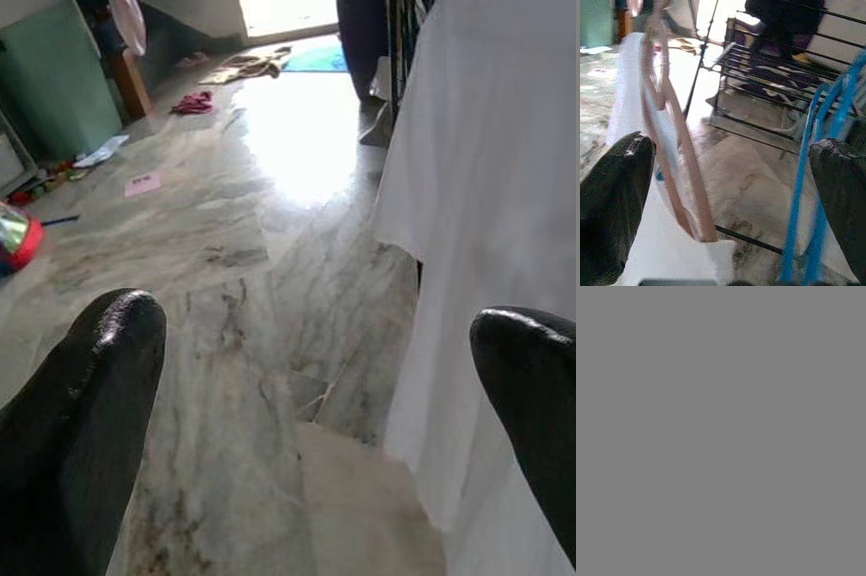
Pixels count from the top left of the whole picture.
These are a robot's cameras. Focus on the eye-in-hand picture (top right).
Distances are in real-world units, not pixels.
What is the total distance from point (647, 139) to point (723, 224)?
903 mm

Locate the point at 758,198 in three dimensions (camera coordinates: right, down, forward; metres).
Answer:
(0.155, 0.243, 1.077)

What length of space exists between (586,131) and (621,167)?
1.26 m

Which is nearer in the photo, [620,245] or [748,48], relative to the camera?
[620,245]

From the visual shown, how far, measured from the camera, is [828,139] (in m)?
0.10

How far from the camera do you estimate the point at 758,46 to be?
1.08m

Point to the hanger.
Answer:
[674,172]

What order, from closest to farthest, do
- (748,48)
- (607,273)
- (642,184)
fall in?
(607,273), (642,184), (748,48)

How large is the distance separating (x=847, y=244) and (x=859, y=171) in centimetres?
2.4

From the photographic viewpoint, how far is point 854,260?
7.5 centimetres

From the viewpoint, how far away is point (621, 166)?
0.07 meters

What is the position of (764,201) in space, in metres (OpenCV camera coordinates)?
(0.177, 0.257, 1.069)

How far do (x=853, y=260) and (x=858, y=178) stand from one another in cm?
2.5

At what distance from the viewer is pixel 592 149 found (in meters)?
1.08

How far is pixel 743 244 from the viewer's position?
0.90m

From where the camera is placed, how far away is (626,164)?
7.2 centimetres

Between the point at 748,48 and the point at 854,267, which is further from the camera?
the point at 748,48

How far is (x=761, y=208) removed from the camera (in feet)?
3.39
